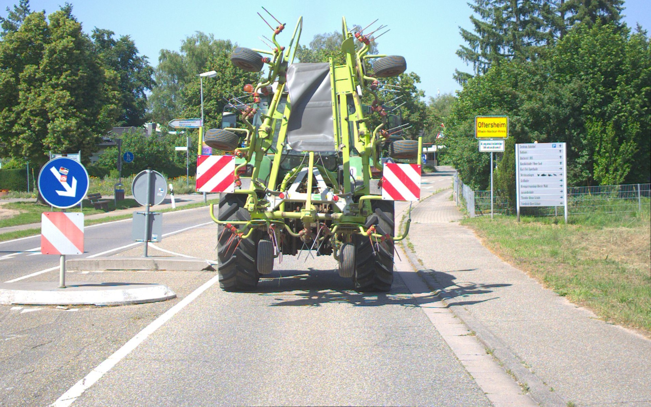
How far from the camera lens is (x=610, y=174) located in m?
38.7

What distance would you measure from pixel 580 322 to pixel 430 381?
3.40 metres

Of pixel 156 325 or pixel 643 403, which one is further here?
pixel 156 325

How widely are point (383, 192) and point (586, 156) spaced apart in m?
27.1

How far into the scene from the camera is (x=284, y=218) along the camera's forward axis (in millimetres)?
13186

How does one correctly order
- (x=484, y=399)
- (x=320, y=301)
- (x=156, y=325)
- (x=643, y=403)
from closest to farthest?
1. (x=643, y=403)
2. (x=484, y=399)
3. (x=156, y=325)
4. (x=320, y=301)

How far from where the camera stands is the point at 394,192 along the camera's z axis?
12567 mm

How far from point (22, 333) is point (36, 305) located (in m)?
2.03

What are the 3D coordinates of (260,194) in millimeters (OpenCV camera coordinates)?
(-717, -54, 13276)

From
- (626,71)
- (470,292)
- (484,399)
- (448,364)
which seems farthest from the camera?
(626,71)

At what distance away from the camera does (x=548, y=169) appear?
3287 cm

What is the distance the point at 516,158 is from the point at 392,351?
26.2 metres

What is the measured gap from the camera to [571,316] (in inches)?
489

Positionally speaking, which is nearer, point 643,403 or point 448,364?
point 643,403

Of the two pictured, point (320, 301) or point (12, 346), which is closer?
point (12, 346)

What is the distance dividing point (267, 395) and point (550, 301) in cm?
633

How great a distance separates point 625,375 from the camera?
870cm

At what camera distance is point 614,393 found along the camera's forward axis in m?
8.08

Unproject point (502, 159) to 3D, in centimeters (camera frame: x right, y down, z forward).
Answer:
(617, -136, 3990)

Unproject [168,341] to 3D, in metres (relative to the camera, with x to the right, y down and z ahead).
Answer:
(-1.46, 1.33, 10.97)

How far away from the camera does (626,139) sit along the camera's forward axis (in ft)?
126

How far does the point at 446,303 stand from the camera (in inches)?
569

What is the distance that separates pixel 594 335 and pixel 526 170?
25.2m
